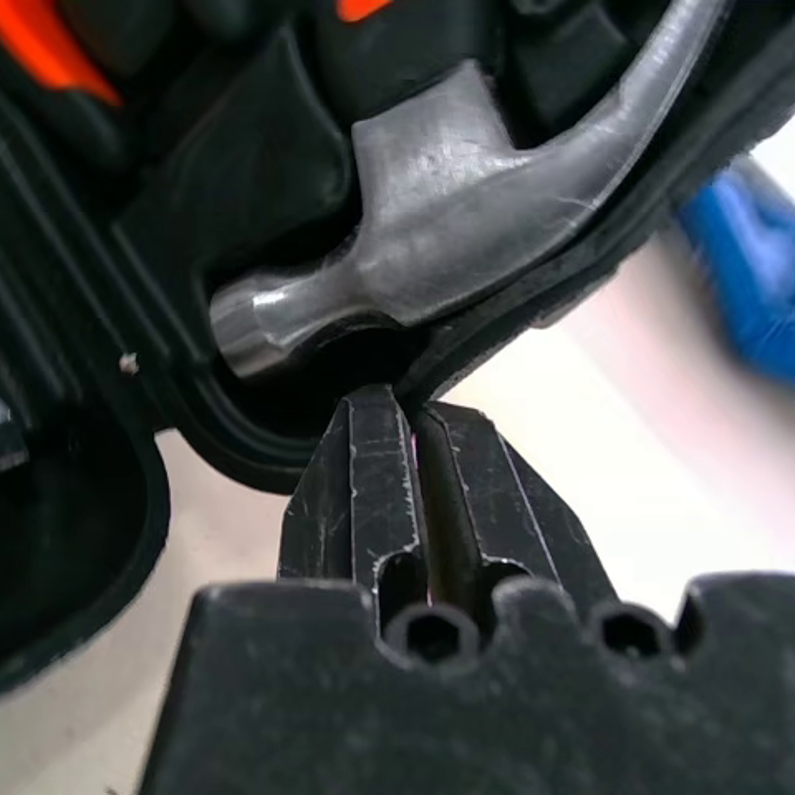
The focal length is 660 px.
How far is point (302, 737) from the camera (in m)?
0.05
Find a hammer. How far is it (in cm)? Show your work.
Position in the image: (499, 197)
Edge pixels: (212, 328), (706, 44)
Apparent size = √((706 - 212)² + (328 - 44)²) = 570 px
Actual size ≈ 9.1 cm
Depth = focal length · actual size / apparent size = 660 · 9.1 / 570 = 10.5 cm
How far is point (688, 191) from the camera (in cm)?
9.3
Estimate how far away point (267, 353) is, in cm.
12.2
